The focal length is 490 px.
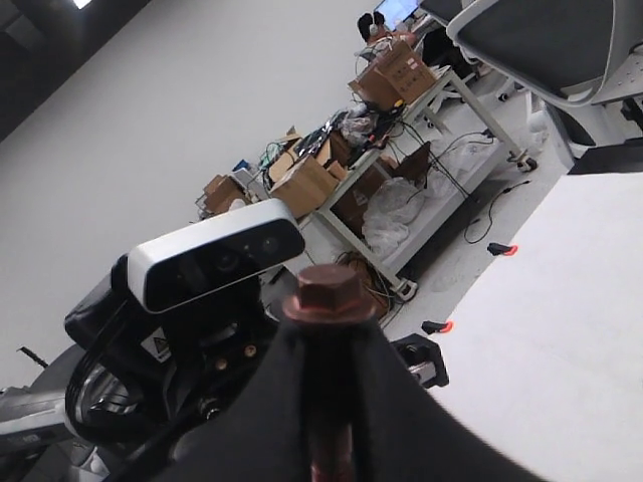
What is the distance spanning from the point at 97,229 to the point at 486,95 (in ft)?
9.641

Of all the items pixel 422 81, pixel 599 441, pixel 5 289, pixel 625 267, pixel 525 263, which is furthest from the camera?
pixel 5 289

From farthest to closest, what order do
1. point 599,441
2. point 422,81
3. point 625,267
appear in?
point 422,81, point 625,267, point 599,441

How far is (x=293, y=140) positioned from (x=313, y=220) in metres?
0.640

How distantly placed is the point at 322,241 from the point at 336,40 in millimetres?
1909

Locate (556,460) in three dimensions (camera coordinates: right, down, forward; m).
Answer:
(0.212, 0.222, 0.456)

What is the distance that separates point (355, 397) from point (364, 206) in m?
2.715

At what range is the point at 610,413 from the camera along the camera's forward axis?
0.452 m

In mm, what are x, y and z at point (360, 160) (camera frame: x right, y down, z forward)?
(167, -285, 2346)

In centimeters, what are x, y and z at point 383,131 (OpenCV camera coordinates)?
(28.0, -42.9, 237.7)

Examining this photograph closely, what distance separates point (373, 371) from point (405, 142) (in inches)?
114.90

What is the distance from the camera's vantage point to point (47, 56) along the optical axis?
11.067 ft

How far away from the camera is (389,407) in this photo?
0.083 m

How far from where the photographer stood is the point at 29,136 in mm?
3339

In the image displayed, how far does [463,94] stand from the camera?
2.363m

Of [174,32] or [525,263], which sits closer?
[525,263]

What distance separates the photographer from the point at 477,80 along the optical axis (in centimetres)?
390.3

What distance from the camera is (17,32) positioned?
129.52 inches

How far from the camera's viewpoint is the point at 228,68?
3659 millimetres

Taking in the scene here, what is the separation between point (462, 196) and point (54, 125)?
8.990ft

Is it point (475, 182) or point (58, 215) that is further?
point (58, 215)

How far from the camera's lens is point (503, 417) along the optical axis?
21.25 inches

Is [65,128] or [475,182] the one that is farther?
[65,128]
